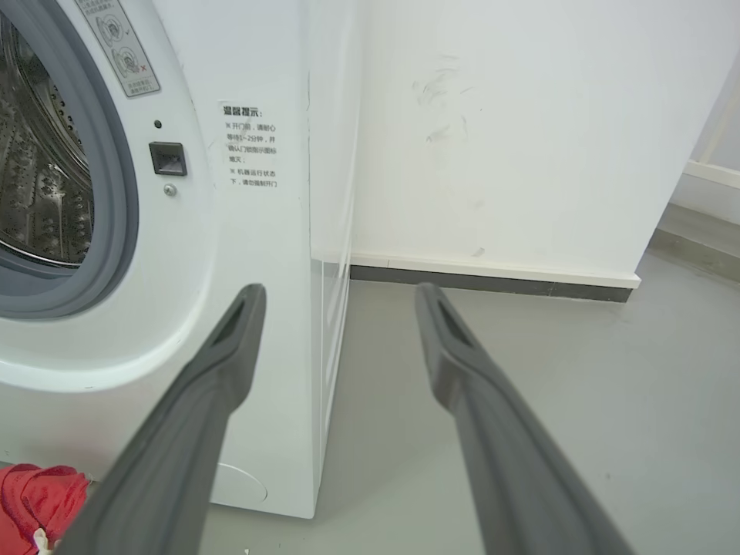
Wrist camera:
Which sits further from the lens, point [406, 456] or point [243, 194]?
point [406, 456]
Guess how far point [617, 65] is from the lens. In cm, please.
71.8
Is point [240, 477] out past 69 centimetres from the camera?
no
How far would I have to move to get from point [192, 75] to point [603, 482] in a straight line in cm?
72.4
